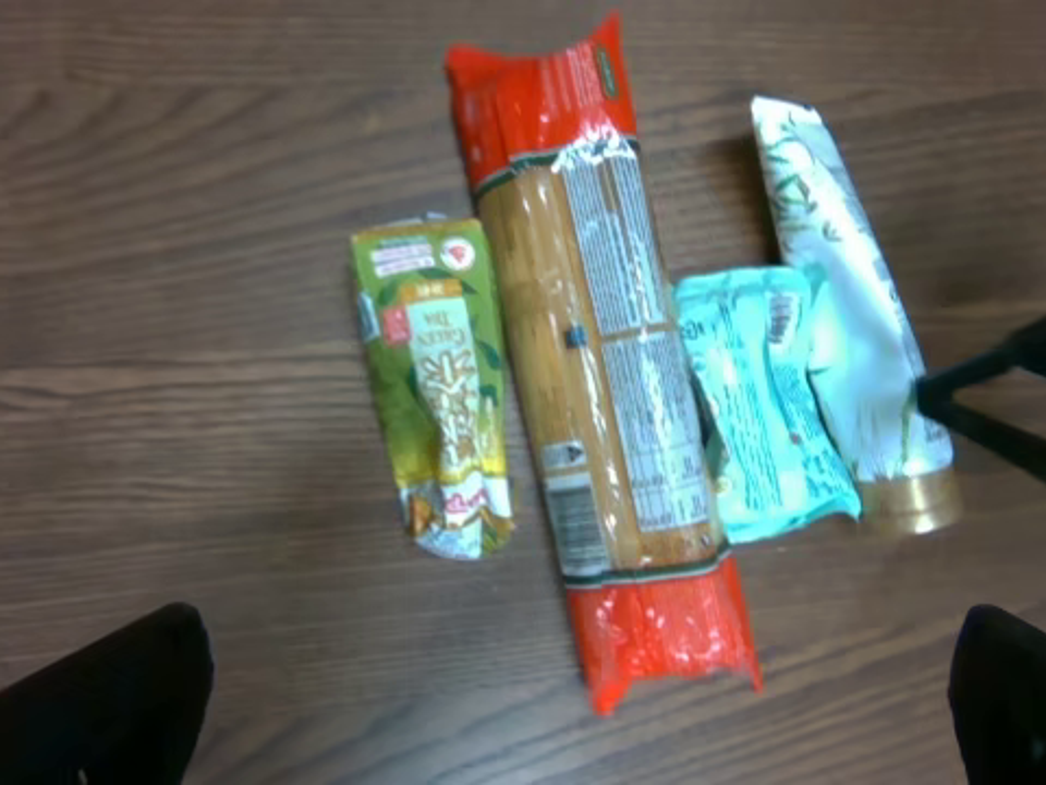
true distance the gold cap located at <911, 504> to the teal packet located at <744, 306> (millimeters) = 118
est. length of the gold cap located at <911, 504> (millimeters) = 43
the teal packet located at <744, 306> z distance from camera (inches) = 12.9
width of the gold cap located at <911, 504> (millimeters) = 25
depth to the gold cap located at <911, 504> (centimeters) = 32.1
